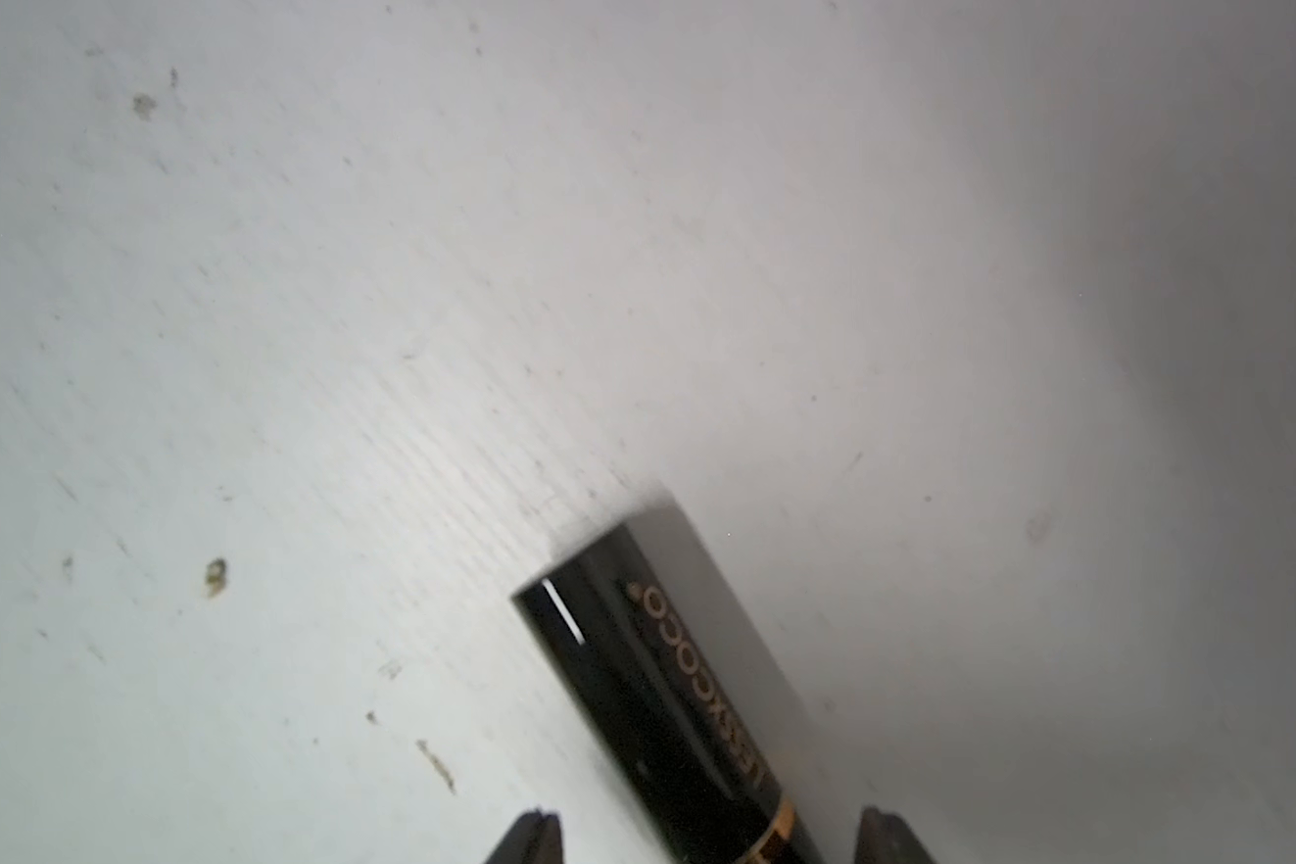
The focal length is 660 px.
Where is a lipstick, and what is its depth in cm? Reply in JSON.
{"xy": [602, 614], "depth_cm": 9.2}
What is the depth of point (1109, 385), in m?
0.099
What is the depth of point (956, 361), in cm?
10.0
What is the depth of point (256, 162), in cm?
10.4
